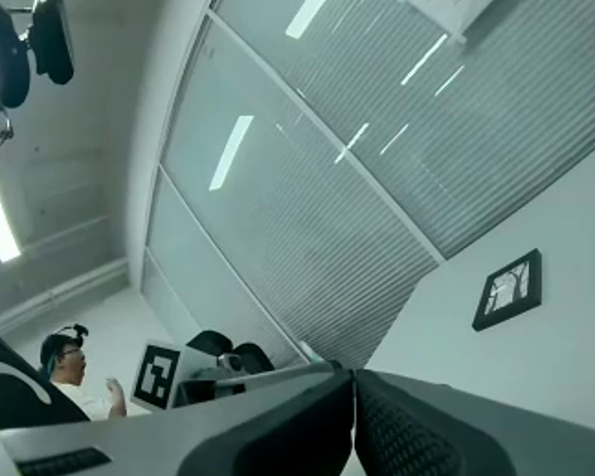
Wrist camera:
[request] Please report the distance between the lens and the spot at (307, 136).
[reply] 108 cm
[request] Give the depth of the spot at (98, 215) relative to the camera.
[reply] 304 cm
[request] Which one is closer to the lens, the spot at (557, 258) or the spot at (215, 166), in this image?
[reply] the spot at (557, 258)
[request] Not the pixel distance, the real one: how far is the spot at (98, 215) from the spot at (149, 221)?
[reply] 126 cm
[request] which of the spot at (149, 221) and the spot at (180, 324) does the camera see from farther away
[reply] the spot at (180, 324)
